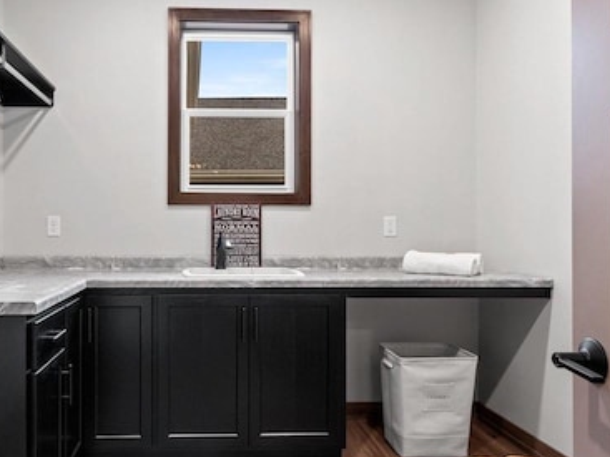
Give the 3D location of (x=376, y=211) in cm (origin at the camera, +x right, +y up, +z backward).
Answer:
(41, 10, -351)

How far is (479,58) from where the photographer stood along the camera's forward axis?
3.60m

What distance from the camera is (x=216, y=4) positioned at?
3320mm

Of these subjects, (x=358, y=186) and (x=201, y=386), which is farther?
(x=358, y=186)

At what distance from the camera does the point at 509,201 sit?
10.8 ft

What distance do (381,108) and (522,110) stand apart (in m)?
0.76

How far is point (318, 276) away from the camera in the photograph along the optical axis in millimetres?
2902

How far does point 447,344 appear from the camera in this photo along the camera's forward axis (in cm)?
351

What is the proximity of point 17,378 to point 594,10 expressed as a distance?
1.69m

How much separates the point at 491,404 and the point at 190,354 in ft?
6.10

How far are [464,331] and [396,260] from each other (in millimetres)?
621

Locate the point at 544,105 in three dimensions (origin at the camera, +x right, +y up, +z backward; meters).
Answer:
(1.14, 0.60, -2.99)

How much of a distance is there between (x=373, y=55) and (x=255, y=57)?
0.71 meters

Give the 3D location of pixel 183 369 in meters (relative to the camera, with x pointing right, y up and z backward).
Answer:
(-0.57, -0.66, -2.61)

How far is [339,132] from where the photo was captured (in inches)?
136

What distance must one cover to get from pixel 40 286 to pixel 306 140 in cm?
184

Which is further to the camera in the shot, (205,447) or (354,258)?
(354,258)

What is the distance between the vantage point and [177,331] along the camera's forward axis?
2607 mm

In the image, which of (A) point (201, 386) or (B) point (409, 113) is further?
(B) point (409, 113)

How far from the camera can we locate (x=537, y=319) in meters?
3.06

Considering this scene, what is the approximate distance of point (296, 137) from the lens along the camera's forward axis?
3450mm
